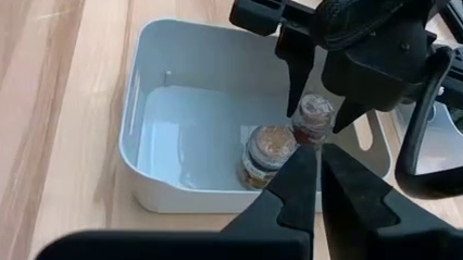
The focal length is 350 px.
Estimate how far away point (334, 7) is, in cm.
18.2
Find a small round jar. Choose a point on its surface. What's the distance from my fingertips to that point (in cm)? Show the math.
Where the fingertips would meet: pixel (317, 156), depth ≈ 10.9 cm
Small round jar: pixel (272, 144), depth ≈ 27.4 cm
Forward = object depth - fingertip depth = 27.4 - 10.9 = 16.5 cm
Right of the fingertips ≈ -1.9 cm
Down from the fingertips ≈ 1.9 cm
Straight-line distance = √(forward² + right² + down²) = √(16.5² + (-1.9)² + 1.9²) = 16.7 cm
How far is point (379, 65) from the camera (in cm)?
18.5
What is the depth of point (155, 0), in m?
0.407
